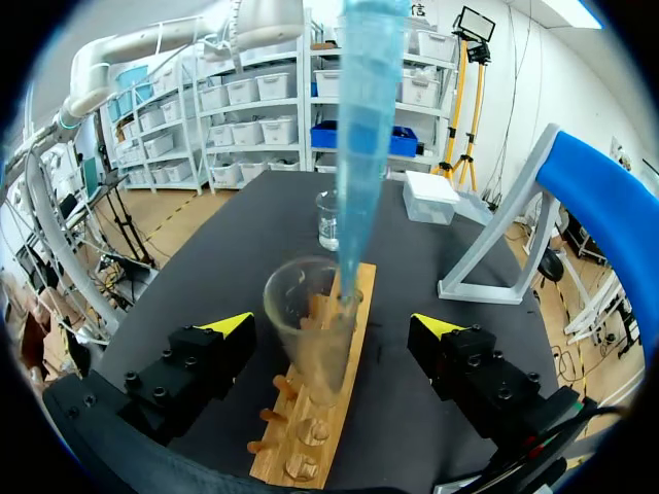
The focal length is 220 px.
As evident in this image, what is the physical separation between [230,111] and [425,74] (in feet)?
6.89

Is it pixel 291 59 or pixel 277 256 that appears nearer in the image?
pixel 277 256

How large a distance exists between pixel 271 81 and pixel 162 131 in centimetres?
230.6

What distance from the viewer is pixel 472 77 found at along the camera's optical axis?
132.2 centimetres

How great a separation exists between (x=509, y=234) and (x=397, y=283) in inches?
88.50

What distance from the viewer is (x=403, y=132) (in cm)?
178.5

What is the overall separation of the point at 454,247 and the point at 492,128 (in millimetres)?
2210

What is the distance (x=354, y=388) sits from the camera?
0.19m

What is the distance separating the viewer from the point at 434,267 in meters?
0.33

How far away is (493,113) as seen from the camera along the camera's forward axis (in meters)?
1.49

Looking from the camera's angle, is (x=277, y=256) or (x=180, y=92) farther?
(x=180, y=92)

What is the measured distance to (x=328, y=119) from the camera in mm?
2000

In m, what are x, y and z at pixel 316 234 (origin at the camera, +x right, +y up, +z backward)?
(-0.032, 0.011, -0.400)

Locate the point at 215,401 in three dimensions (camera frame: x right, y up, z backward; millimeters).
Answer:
(-131, -179, -163)

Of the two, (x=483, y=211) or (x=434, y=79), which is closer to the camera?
(x=483, y=211)

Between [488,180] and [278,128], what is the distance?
2261 mm

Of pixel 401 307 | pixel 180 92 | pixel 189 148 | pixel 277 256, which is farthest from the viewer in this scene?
pixel 189 148

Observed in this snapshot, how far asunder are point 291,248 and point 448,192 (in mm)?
340

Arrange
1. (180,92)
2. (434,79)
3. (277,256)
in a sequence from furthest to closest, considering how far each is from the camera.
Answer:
1. (180,92)
2. (434,79)
3. (277,256)

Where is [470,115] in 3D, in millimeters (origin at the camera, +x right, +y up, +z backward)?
(1351, 1234, -1581)

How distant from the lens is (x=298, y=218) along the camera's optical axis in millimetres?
440

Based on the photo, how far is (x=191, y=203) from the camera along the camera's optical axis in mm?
2080

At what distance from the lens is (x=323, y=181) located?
58.6cm
